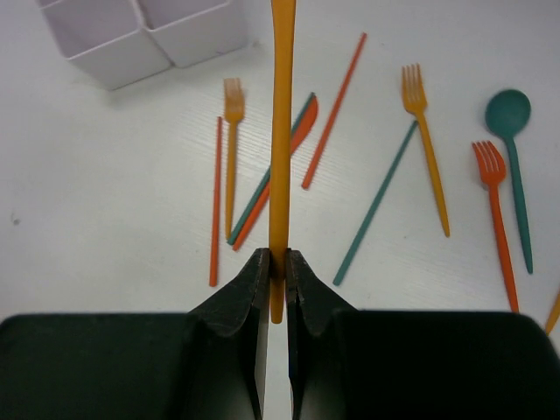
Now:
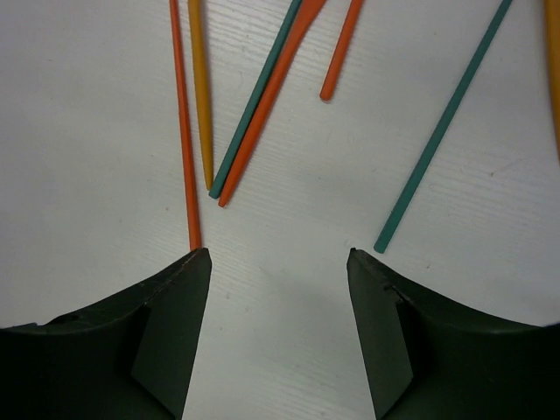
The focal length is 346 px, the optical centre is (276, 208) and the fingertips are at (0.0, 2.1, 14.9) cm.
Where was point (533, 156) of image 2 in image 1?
[428, 228]
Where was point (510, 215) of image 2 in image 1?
[418, 264]
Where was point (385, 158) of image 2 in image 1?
[340, 225]
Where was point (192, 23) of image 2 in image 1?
[229, 140]
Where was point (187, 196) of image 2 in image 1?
[212, 242]
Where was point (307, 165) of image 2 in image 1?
[292, 227]
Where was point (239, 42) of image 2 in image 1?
[255, 153]
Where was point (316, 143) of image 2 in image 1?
[298, 213]
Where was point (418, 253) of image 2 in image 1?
[362, 287]
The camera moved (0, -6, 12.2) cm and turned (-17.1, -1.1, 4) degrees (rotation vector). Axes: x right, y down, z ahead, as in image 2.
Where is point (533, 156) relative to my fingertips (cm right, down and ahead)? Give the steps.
Match in image 1: (428, 228)
Lens distortion: small
Corrected for the turn = (428, 228) rotated by (17.1, 1.1, -4) degrees = (439, 111)
Parallax in x = 439 - 533 = -94 px
Pixels from centre = 439 - 276 = 163 px
Depth = (focal length · move right - pixels from centre · move ahead) / parallax = (346 · 0 - 163 · 12.2) / (-94) = (0 - 1988.6) / (-94) = -1988.6 / (-94) = 21.2 cm
Right of the camera ≈ 16.0 cm
Down from the camera ≈ -3.3 cm
Offset = (right, down, depth) - fingertips = (16.0, -3.3, 21.2) - (0.0, 2.1, 14.9) = (16.0, -5.4, 6.3) cm
Would closing now pinch that exact spot? no
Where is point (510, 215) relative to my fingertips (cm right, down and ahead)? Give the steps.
Match in image 1: (418, 264)
Lens distortion: small
Corrected for the turn = (418, 264) rotated by (17.1, 1.1, -4) degrees = (426, 150)
Parallax in x = 426 - 510 = -84 px
Pixels from centre = 426 - 276 = 150 px
Depth = (focal length · move right - pixels from centre · move ahead) / parallax = (346 · 0 - 150 · 12.2) / (-84) = (0 - 1830) / (-84) = -1830 / (-84) = 21.8 cm
Right of the camera ≈ 14.9 cm
Down from the camera ≈ 0.5 cm
Offset = (right, down, depth) - fingertips = (14.9, 0.5, 21.8) - (0.0, 2.1, 14.9) = (14.9, -1.6, 6.9) cm
Would closing now pinch that exact spot? no
